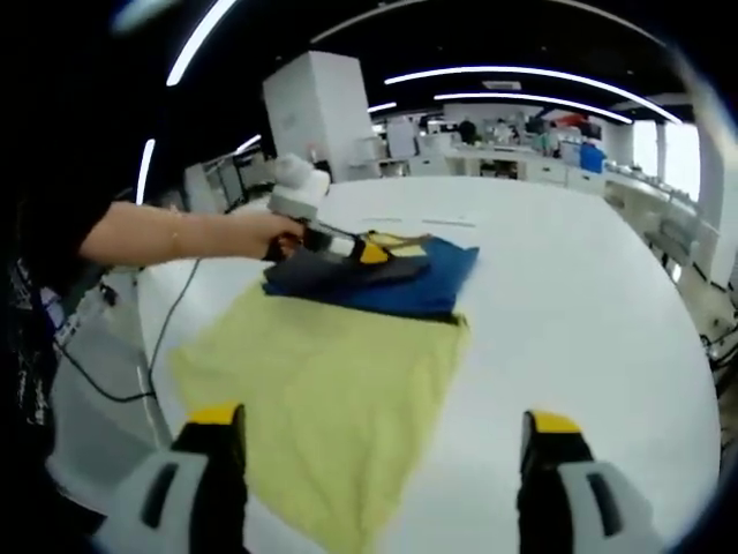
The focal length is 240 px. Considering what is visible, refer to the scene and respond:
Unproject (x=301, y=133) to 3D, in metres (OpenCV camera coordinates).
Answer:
(-0.979, -2.064, 2.434)

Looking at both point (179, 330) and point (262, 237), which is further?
point (179, 330)

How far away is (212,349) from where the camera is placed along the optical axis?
0.899ft

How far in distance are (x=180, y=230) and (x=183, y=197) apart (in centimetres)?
641.1

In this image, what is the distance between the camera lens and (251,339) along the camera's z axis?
0.277 metres

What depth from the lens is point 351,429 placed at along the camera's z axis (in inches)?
6.60

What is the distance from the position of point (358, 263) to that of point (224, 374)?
234mm

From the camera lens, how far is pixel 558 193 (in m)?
0.625

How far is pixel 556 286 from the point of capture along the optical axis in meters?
0.257

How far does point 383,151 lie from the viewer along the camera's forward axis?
2.428 m

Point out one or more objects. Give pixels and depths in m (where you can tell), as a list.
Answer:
- cable [157, 345]
- white table [575, 312]: 0.214 m

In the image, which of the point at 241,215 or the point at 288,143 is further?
the point at 288,143

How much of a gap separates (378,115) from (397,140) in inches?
186.33

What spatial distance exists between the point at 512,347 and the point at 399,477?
0.498 feet

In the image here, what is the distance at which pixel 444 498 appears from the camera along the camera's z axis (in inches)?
4.44

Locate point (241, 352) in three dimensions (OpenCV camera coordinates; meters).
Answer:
(-0.170, 0.069, 0.261)

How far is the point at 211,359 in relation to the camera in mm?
256
